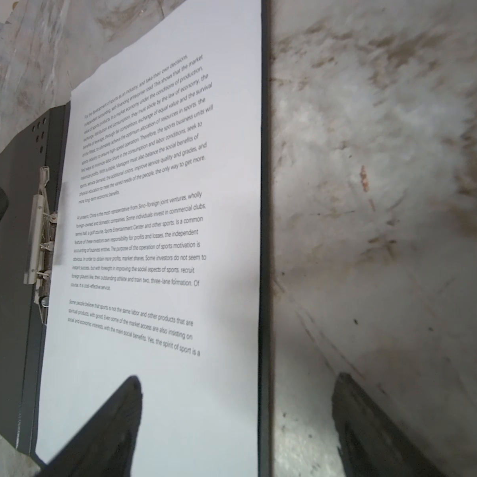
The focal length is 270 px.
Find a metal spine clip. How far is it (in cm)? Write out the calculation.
Location: (43, 217)
Opposite edges: (35, 303), (48, 168)
Apparent span = √((48 − 35)² + (303 − 168)²) = 136 px
Actual span ≈ 11.9 cm
Depth = focal length × actual span ÷ apparent span = 270 × 11.9 ÷ 136 = 23.6 cm
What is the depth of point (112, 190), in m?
0.198
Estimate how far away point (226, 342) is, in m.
0.124
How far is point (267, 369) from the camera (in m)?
0.111
